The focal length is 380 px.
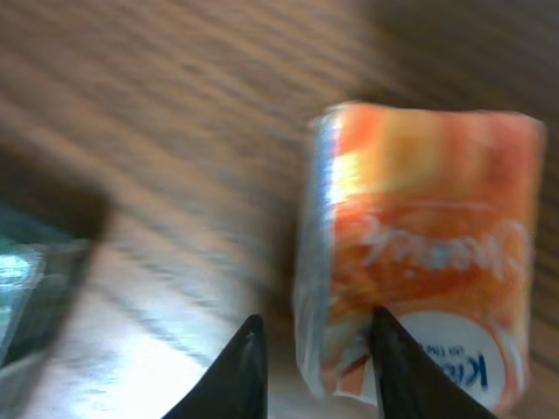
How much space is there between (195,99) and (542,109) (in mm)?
107

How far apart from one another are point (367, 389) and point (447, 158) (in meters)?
0.06

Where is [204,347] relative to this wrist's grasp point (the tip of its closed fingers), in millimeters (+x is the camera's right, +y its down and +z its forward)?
(-29, 6, 18)

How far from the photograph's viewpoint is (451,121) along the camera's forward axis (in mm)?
82

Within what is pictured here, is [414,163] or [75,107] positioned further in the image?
[75,107]

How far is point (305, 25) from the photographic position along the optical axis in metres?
0.11

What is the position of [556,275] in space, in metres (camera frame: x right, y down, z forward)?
(0.085, 0.020, 0.109)

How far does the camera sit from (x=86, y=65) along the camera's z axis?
11.6 cm

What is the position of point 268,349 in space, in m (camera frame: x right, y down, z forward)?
(-0.003, 0.041, 0.112)

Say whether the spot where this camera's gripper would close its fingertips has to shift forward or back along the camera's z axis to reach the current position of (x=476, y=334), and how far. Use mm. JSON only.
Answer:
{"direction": "back", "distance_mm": 17}

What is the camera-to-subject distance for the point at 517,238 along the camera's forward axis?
0.261 feet

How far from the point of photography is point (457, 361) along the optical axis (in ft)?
0.25

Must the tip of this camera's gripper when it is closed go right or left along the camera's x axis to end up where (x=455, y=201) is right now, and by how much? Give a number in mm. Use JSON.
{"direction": "right", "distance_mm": 31}

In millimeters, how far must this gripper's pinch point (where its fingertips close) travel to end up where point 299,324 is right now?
7

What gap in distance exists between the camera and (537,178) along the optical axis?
11.0cm

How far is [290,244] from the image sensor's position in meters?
0.11

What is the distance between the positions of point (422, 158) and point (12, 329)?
4.03 inches

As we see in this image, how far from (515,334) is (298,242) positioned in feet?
0.20

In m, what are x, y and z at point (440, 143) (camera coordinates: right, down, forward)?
(0.036, -0.015, 0.081)

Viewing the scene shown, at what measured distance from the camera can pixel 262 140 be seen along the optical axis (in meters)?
0.11

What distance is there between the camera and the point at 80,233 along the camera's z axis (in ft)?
0.38

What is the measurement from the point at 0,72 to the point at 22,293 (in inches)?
2.72

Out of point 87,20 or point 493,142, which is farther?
point 87,20

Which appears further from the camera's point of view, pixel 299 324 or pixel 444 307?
pixel 299 324

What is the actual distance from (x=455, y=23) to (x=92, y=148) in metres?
0.12
